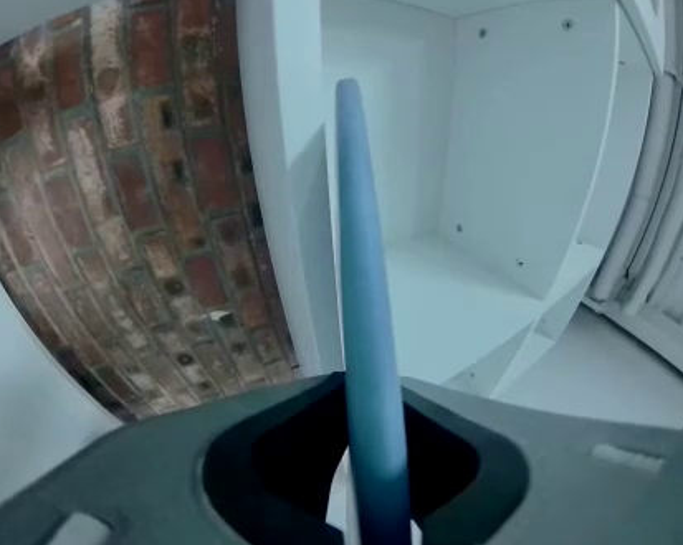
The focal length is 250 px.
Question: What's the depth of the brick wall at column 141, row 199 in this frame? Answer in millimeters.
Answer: Close to 300mm.

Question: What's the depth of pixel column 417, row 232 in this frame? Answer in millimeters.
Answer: Close to 453mm.

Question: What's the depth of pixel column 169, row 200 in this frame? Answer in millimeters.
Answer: Close to 319mm.

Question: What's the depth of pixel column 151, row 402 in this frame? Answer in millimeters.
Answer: Close to 496mm.

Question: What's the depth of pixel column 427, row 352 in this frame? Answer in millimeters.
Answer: Close to 266mm.

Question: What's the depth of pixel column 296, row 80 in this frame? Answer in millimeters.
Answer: Close to 65mm.

